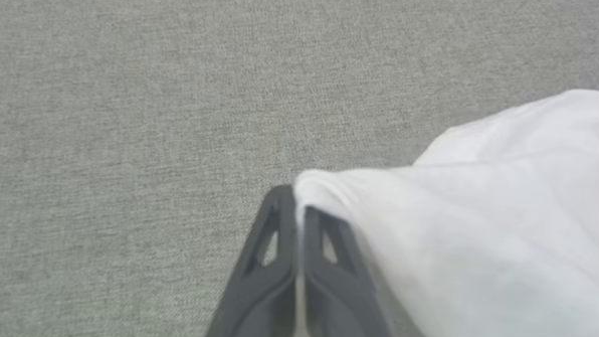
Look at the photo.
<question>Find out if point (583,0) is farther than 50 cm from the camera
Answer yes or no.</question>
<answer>no</answer>
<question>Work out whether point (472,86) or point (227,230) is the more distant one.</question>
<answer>point (472,86)</answer>
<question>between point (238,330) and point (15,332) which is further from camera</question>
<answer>point (15,332)</answer>
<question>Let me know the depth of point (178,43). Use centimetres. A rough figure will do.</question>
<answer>23 cm</answer>
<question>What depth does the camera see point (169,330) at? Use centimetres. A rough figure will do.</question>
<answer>16 cm</answer>
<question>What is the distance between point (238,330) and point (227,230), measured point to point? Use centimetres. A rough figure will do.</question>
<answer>11 cm</answer>
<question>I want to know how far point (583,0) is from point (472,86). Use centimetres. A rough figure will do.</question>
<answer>9 cm</answer>
